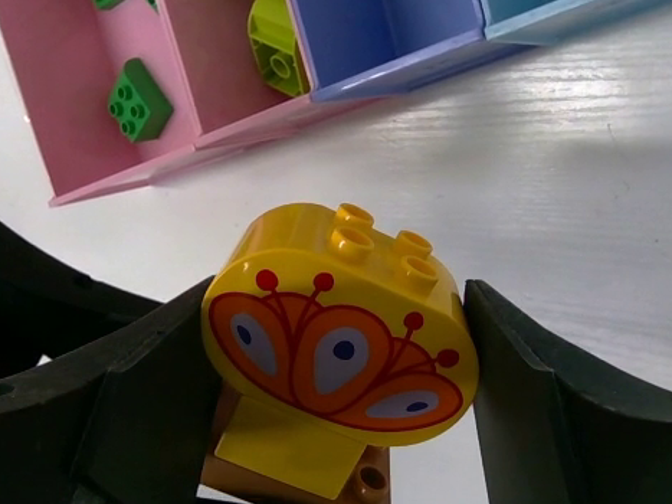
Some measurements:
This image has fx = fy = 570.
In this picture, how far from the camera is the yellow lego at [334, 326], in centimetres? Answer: 11.7
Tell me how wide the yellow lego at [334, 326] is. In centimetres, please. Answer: 5.6
